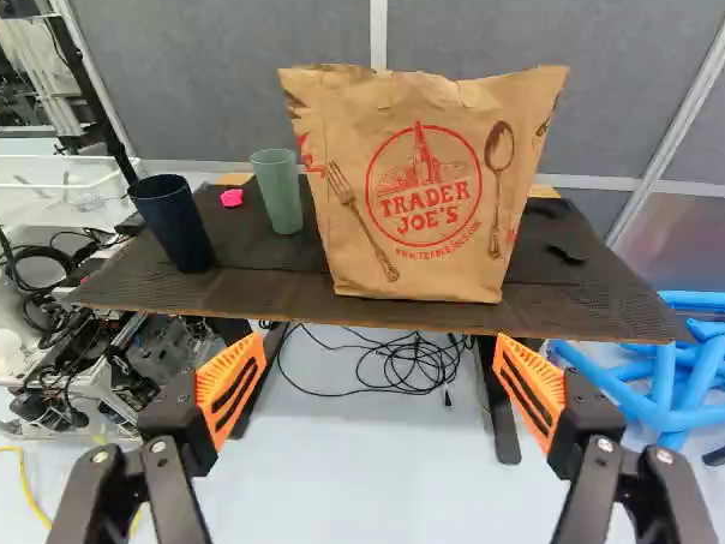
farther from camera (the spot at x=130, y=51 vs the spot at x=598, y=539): The spot at x=130, y=51
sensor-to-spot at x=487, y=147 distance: 418 millimetres
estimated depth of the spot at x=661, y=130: 827 millimetres
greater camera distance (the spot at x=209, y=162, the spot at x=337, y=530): The spot at x=209, y=162
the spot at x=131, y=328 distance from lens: 788 millimetres
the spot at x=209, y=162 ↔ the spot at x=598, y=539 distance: 1333 millimetres
